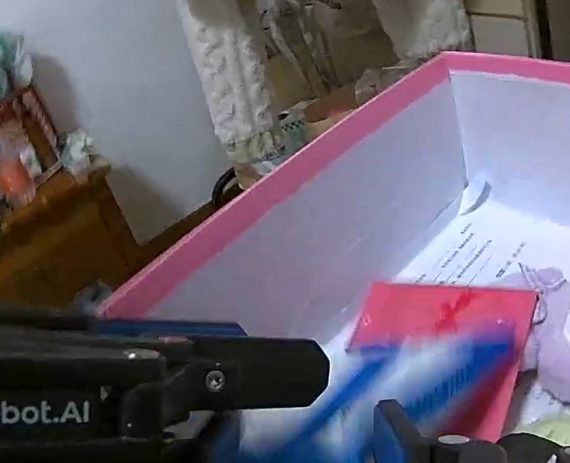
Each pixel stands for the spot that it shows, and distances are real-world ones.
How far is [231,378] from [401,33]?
114.5cm

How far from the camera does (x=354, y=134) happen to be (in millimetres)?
285

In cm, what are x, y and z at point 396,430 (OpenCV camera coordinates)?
(2.3, 4.1, 11.3)

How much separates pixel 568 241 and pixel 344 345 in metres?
0.14

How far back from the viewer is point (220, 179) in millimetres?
1688

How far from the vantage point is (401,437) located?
0.11 metres

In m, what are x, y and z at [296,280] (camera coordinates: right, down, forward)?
(0.005, 0.024, 0.282)

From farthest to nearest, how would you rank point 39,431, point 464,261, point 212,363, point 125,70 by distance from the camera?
point 125,70, point 464,261, point 212,363, point 39,431

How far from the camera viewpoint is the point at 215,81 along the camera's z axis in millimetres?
982

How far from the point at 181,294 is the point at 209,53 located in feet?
2.60

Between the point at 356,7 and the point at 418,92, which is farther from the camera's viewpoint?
the point at 356,7

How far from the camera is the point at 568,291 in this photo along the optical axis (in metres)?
0.24

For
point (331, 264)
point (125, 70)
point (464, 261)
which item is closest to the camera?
point (331, 264)

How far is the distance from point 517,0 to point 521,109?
2.947 feet

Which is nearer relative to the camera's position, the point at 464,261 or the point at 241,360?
the point at 241,360

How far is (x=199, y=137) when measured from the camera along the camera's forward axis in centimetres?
160.5

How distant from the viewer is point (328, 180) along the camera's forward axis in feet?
0.92

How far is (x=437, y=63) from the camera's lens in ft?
1.03

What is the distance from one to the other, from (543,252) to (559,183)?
41 mm

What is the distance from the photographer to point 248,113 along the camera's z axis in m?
1.00

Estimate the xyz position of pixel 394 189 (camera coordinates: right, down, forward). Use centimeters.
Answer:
(6.0, -2.3, 31.7)

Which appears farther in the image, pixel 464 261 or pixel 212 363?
pixel 464 261
